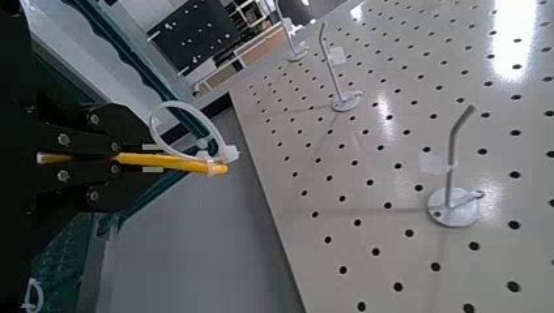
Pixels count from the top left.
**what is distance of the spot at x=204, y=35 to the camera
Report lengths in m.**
4.38

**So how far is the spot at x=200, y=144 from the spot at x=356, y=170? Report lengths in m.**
0.15

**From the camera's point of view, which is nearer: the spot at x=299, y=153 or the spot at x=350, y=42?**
spot at x=299, y=153

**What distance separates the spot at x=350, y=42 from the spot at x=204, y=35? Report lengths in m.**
4.51

